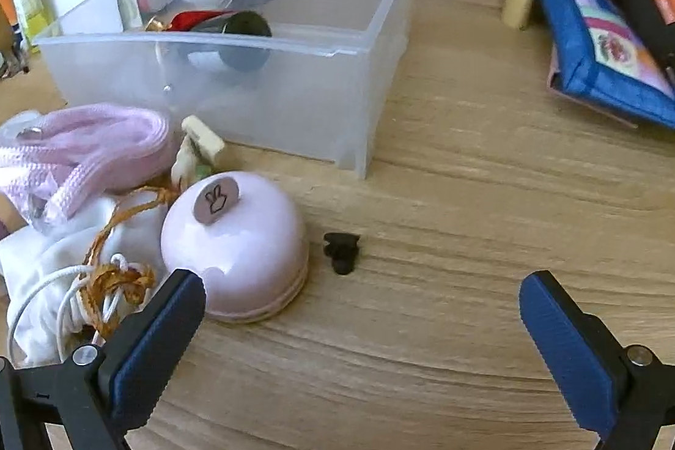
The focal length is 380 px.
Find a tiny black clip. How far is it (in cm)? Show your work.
Location: (340, 250)
Opposite edges: (340, 275), (342, 232)
Span in pixels = √((342 − 340)² + (275 − 232)²) = 43 px
Physical span ≈ 1.9 cm
Distance = focal length × physical span / span in pixels = 380 × 1.9 / 43 = 16.8 cm
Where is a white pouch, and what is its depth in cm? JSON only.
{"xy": [60, 282], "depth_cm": 10.1}
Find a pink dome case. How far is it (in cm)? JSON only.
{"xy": [238, 246], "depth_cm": 13.0}
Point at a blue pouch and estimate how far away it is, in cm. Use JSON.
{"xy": [604, 55], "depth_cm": 20.0}
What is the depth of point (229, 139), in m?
0.22
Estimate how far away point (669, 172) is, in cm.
20.8
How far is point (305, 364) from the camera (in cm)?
13.6
